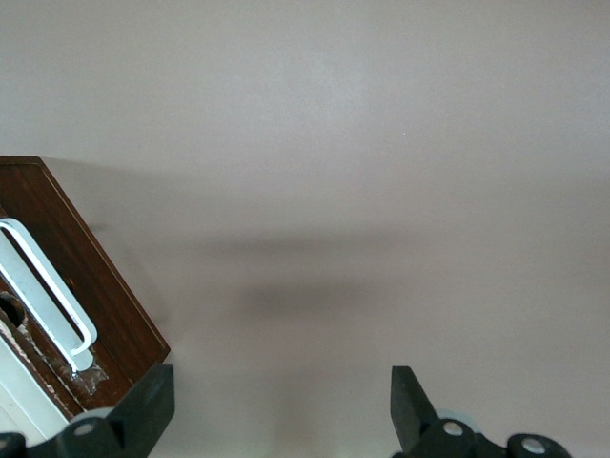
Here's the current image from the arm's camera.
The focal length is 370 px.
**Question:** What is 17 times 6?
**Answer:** It's 102.

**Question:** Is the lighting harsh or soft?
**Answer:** Fairly soft and dim.

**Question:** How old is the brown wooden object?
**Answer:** Can't tell from the photo.

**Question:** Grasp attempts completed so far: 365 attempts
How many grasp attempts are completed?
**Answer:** So far, 365 attempts have been completed.

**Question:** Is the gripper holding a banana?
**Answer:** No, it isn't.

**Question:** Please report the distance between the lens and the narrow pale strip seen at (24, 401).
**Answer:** roughly 15.2 in

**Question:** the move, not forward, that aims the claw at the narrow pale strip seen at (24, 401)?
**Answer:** left 11.1 in and down 6.2 in

